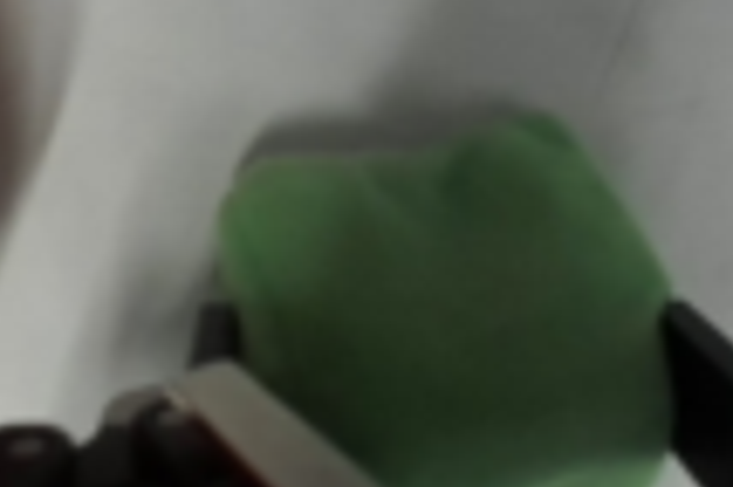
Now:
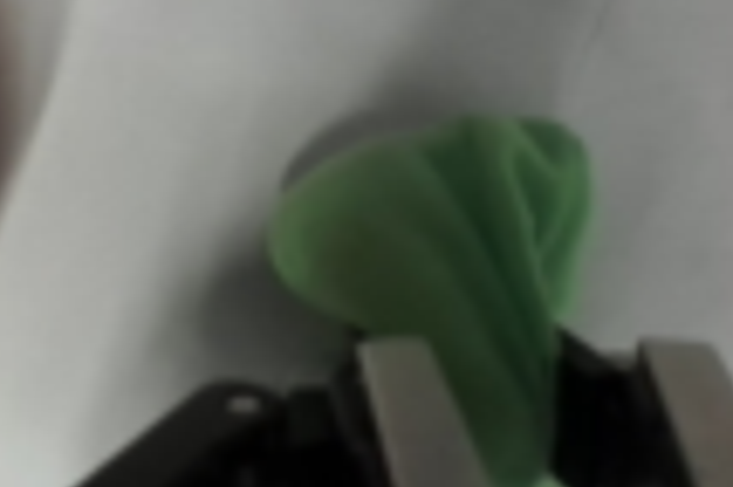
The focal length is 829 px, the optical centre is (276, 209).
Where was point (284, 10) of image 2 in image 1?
[302, 17]
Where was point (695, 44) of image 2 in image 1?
[724, 44]
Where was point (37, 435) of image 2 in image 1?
hidden
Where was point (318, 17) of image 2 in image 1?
[337, 23]
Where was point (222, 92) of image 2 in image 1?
[239, 103]
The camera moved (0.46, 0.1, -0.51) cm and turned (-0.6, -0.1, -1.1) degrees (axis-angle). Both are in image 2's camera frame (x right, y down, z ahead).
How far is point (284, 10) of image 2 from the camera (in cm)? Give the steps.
Match in image 1: (302, 17)
Lens distortion: small
Without the rotation = (302, 17) rotated by (0.6, 0.1, 1.1) degrees = (307, 8)
Disparity in x = 307 - 284 = 23 px
Pixels from centre = 307 - 276 = 31 px
Depth = (focal length × move right - pixels from centre × move ahead) / disparity = (829 × 0.46 - 31 × (-0.51)) / 23 = (381.34 - (-15.81)) / 23 = 397.15 / 23 = 17.3 cm
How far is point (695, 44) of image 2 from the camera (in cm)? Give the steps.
Match in image 1: (724, 44)
Lens distortion: small
Without the rotation = (724, 44) rotated by (0.6, 0.1, 1.1) degrees = (730, 43)
Disparity in x = 730 - 695 = 35 px
Pixels from centre = 730 - 276 = 454 px
Depth = (focal length × move right - pixels from centre × move ahead) / disparity = (829 × 0.46 - 454 × (-0.51)) / 35 = (381.34 - (-231.54)) / 35 = 612.88 / 35 = 17.5 cm
